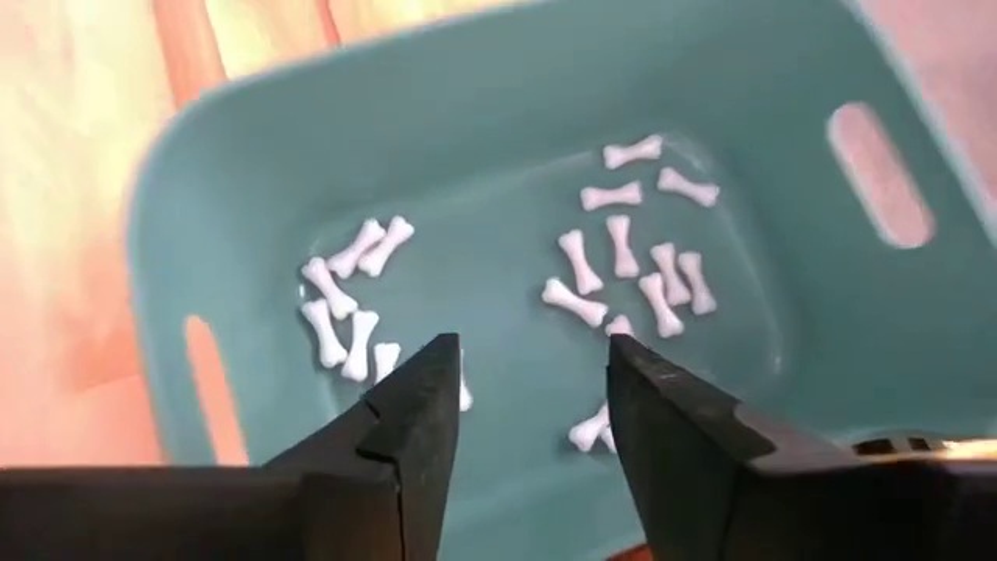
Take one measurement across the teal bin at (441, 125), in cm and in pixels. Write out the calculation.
True size ≈ 20.7 cm
Edge pixels: (149, 378), (963, 186)
Size in pixels = √((963 − 149)² + (378 − 186)²) = 836 px
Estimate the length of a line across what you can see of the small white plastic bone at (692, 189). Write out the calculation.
True size ≈ 2.5 cm
Edge pixels: (659, 176), (717, 199)
Size in pixels = √((717 − 659)² + (199 − 176)²) = 62 px
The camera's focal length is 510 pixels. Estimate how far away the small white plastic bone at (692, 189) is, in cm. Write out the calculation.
Depth = focal length × true size / size in pixels = 510 × 2.5 / 62 = 20.6 cm
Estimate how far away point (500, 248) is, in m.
0.20
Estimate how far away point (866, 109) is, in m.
0.15
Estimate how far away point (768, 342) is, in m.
0.19
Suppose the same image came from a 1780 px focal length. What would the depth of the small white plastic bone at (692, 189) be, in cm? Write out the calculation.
Depth = focal length × true size / size in pixels = 1780 × 2.5 / 62 = 71.8 cm
